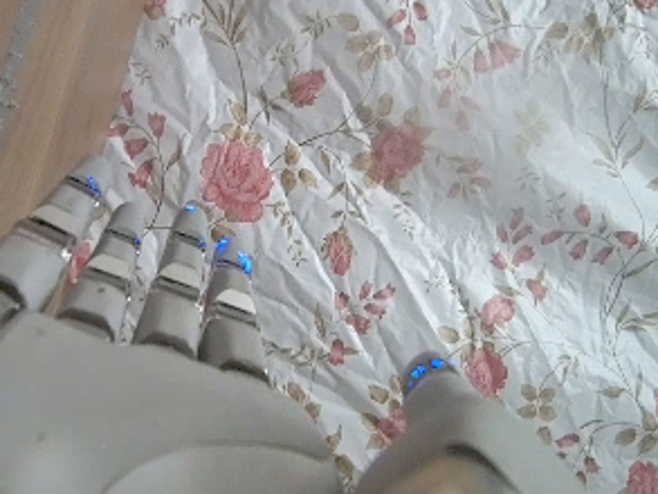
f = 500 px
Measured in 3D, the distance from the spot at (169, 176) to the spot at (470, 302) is 348 millimetres.
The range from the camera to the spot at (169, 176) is 500 millimetres.
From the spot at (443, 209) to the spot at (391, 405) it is 203 millimetres.
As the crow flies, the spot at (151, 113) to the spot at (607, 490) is 621 millimetres.
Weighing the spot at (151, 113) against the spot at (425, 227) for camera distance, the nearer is the spot at (151, 113).
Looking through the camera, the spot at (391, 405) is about 567 millimetres away.
